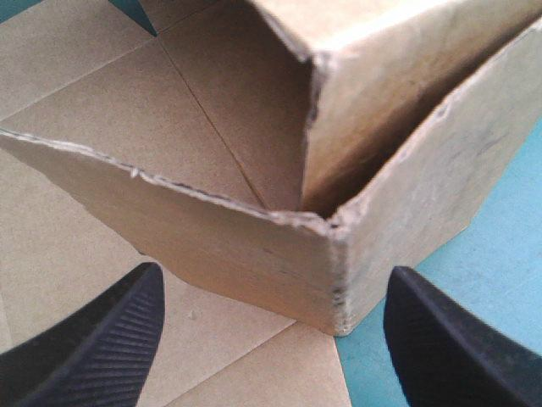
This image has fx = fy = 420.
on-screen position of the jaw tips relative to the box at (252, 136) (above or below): below
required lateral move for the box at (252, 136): left
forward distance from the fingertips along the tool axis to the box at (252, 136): 0.198 metres
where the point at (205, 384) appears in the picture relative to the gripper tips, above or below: below
